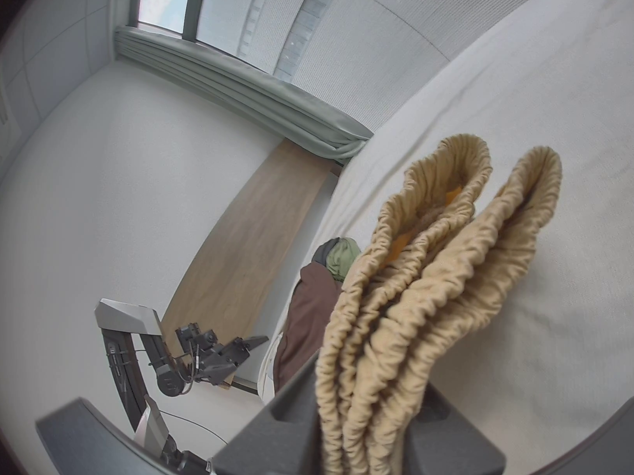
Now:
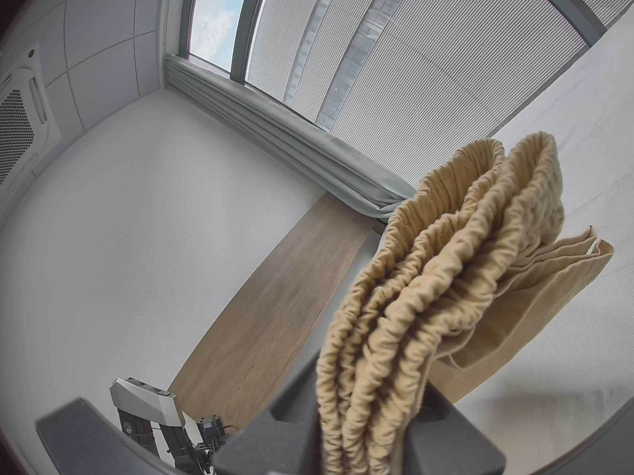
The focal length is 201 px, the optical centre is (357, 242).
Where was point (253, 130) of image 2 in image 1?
[208, 86]
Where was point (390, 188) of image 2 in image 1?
[345, 128]
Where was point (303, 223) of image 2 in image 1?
[264, 168]
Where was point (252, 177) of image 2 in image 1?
[210, 131]
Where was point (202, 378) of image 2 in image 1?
[183, 324]
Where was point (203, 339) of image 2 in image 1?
[179, 287]
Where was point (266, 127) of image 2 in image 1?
[221, 81]
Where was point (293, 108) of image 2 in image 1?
[247, 61]
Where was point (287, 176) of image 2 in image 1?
[244, 127]
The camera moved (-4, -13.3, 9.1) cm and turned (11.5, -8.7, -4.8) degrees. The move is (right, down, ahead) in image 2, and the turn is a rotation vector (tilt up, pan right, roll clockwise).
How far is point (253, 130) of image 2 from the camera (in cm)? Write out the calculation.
Same point in image 1: (208, 86)
Lens distortion: too large to triangulate
Estimated depth ≈ 118.2 cm
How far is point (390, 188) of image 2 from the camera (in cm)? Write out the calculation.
Same point in image 1: (345, 128)
Lens distortion: too large to triangulate
Estimated depth ≈ 119.0 cm
